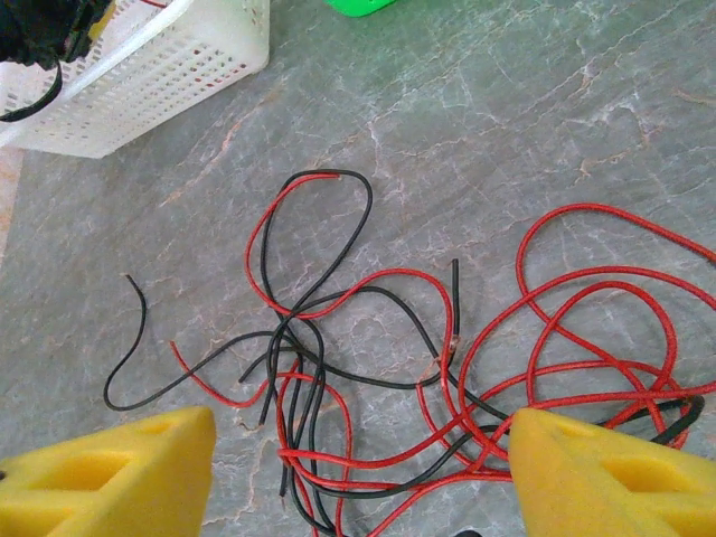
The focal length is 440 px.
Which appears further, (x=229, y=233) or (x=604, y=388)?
(x=229, y=233)

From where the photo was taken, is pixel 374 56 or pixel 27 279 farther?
pixel 27 279

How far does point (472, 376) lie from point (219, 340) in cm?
20.4

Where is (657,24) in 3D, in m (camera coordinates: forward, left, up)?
(0.229, -0.156, 0.127)

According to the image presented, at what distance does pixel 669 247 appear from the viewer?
8.00 inches

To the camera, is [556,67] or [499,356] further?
[556,67]

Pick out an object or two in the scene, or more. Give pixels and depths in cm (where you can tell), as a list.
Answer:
- crossing cables [449, 336]
- white basket [169, 67]: 35.4 cm

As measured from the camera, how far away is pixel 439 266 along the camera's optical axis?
26.2cm

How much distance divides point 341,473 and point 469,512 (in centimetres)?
7.9

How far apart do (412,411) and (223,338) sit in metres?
0.169

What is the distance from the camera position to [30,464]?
6.6 cm

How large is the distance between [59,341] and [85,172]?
0.683ft

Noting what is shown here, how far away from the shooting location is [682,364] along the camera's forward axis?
191 millimetres

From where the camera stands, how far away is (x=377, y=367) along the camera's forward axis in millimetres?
268

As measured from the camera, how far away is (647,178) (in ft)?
0.705

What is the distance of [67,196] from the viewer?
1.792 feet

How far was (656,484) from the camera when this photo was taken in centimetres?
7.0

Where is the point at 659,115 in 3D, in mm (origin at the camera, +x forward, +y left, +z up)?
(218, -150, 75)
